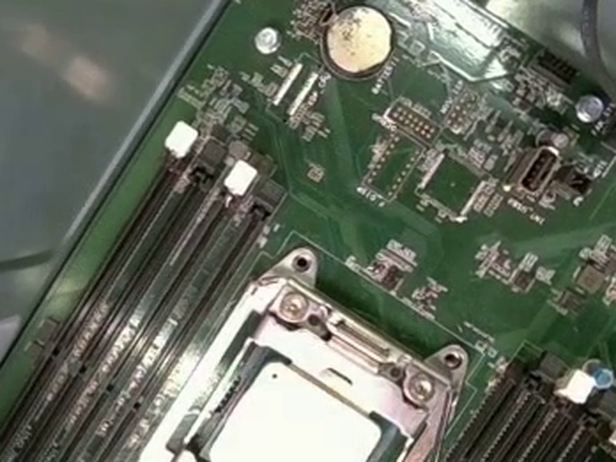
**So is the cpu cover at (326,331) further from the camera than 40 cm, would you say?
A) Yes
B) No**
B

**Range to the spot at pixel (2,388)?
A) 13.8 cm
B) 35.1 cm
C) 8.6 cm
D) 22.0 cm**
D

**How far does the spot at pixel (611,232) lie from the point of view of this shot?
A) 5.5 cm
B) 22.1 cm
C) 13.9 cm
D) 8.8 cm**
B

